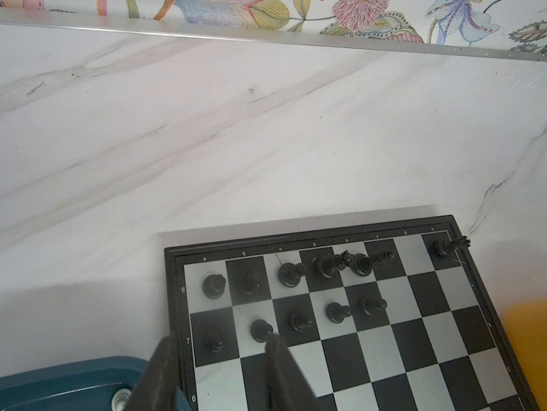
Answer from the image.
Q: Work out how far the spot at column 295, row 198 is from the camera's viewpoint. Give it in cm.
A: Estimated at 34.8 centimeters.
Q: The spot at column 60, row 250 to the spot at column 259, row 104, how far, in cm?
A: roughly 25.8 centimeters
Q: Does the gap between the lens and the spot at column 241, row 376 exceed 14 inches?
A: No
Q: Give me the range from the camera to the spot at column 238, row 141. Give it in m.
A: It's 0.347 meters away.
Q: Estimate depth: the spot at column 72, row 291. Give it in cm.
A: 24.0 centimeters.
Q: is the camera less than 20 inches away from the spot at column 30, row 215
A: Yes
